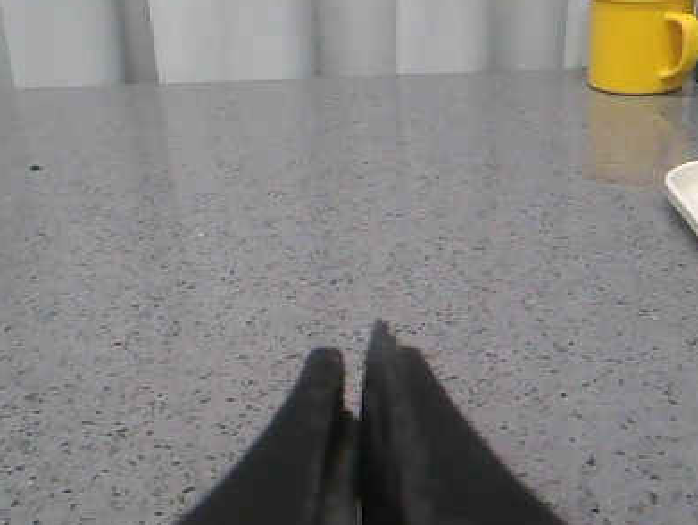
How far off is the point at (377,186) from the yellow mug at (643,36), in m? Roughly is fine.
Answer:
0.24
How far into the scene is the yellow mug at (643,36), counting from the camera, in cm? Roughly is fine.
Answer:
58
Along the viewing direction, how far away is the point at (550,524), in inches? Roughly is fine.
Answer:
3
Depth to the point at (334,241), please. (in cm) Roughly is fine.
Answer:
40
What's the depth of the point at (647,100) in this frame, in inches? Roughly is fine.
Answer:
23
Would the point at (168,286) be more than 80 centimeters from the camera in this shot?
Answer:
no
